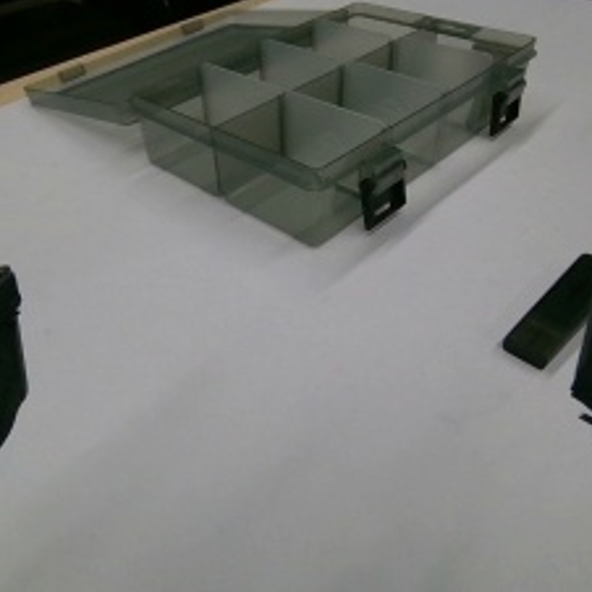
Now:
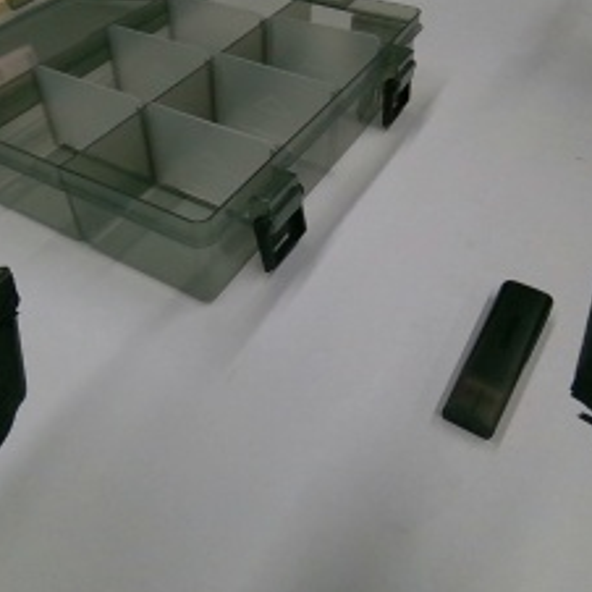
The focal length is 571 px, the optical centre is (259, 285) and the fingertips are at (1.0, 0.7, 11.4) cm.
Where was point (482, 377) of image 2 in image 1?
[546, 321]
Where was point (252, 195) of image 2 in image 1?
[362, 159]
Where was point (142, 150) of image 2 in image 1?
[277, 130]
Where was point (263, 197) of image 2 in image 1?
[370, 162]
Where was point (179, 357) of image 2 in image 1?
[285, 283]
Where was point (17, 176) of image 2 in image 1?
[179, 144]
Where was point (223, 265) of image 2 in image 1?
[332, 222]
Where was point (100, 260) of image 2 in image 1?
[231, 212]
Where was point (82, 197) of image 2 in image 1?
[225, 151]
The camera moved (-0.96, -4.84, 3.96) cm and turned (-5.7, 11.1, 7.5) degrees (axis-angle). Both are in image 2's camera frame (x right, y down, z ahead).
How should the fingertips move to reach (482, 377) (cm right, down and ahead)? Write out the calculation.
Same point in image 1: (546, 321)
Lens distortion: small
Corrected for the turn = (546, 321) rotated by (5.7, -11.1, -7.5) degrees = (417, 235)
Parallax in y = 235 - 377 = -142 px
Pixels from centre = 235 - 285 = -50 px
Depth = (focal length * move down - pixels from centre * move ahead) / parallax = (571 * (-4.84) - (-50) * 3.96) / (-142) = (-2763.64 - (-198)) / (-142) = -2565.64 / (-142) = 18.1 cm
Right of the camera = (x - centre x) * depth / focal length = (482 - 259) * 18.1 / 571 = 7.1 cm
Down from the camera = (y - centre y) * depth / focal length = (377 - 285) * 18.1 / 571 = 2.9 cm
From the fingertips = (right, down, depth) - fingertips = (7.1, 2.9, 18.1) - (1.0, 0.7, 11.4) = (6.1, 2.2, 6.7) cm
If I closed now, would that point be between the fingertips? no
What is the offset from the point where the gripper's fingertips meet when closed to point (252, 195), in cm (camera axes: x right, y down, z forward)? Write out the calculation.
Same point in image 1: (362, 159)
Lens distortion: small
Corrected for the turn = (362, 159) rotated by (5.7, -11.1, -7.5) degrees = (231, 95)
Parallax in y = 95 - 195 = -100 px
Pixels from centre = 95 - 285 = -190 px
Depth = (focal length * move down - pixels from centre * move ahead) / parallax = (571 * (-4.84) - (-190) * 3.96) / (-100) = (-2763.64 - (-752.4)) / (-100) = -2011.24 / (-100) = 20.1 cm
Right of the camera = (x - centre x) * depth / focal length = (252 - 259) * 20.1 / 571 = -0.2 cm
Down from the camera = (y - centre y) * depth / focal length = (195 - 285) * 20.1 / 571 = -3.2 cm
From the fingertips = (right, down, depth) - fingertips = (-0.2, -3.2, 20.1) - (1.0, 0.7, 11.4) = (-1.2, -3.9, 8.7) cm
If I closed now, would that point be between the fingertips? no
